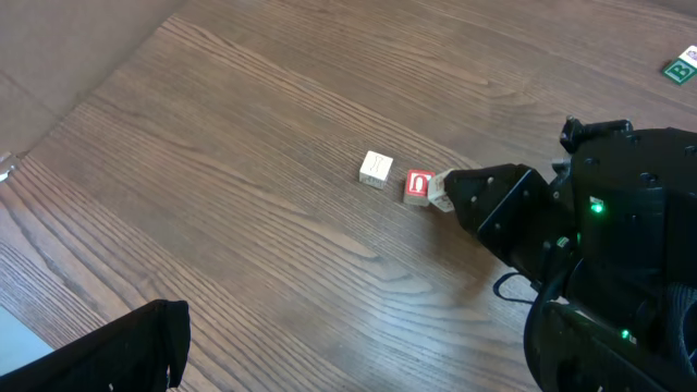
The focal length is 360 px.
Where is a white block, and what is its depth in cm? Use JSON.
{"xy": [375, 169], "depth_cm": 39.8}
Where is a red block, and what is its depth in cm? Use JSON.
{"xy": [417, 186], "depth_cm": 38.8}
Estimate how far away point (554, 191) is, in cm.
26.0
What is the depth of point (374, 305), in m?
0.374
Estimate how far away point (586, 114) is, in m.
0.451
